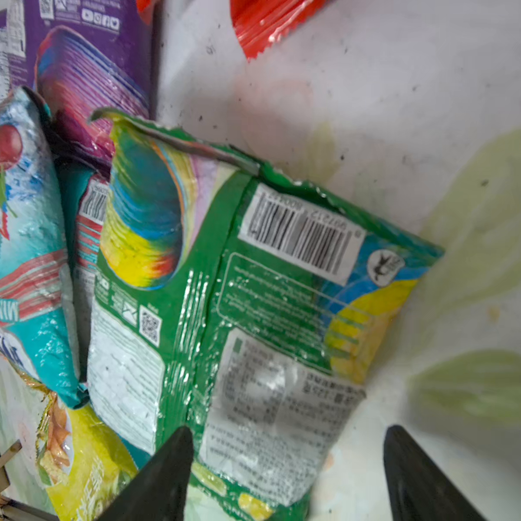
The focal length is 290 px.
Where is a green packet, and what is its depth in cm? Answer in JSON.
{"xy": [257, 281], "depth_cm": 9.2}
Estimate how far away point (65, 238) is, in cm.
14.6
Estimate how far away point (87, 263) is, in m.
0.153
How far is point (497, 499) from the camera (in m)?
0.094
